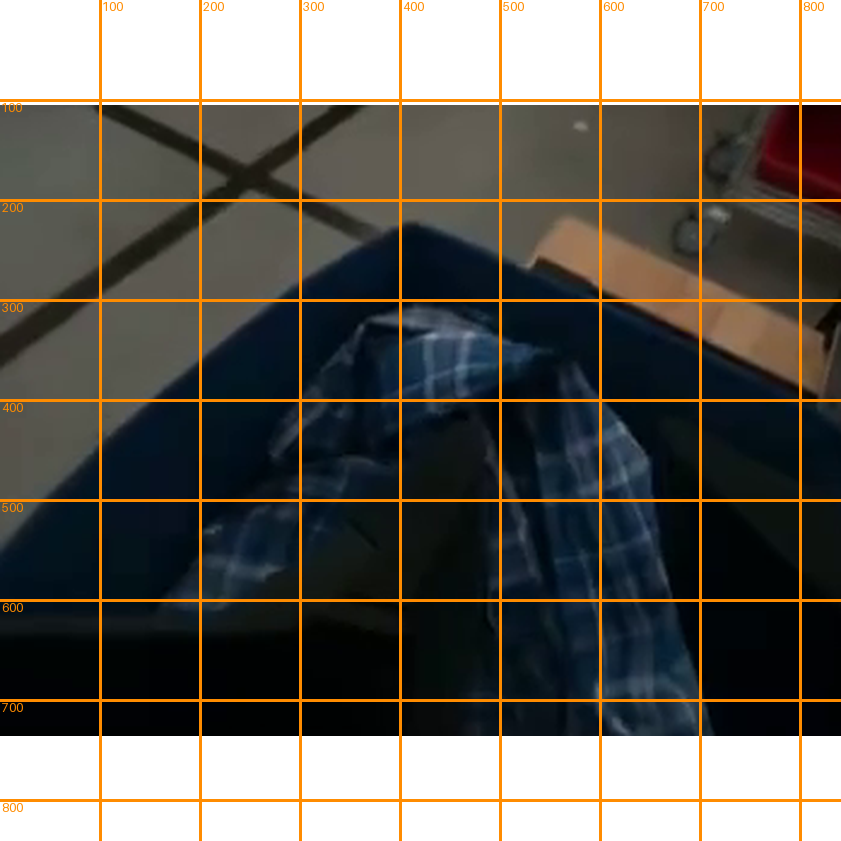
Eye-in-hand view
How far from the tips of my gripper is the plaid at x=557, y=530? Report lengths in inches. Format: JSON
{"estimate_in": 9.2}
